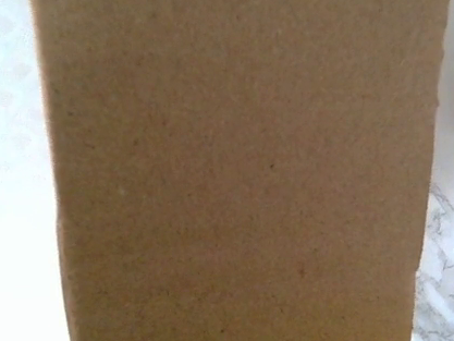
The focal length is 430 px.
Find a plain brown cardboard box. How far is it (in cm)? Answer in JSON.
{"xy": [241, 90], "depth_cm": 5.4}
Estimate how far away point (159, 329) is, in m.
0.059
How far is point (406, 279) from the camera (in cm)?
6.4
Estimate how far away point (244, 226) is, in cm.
5.8
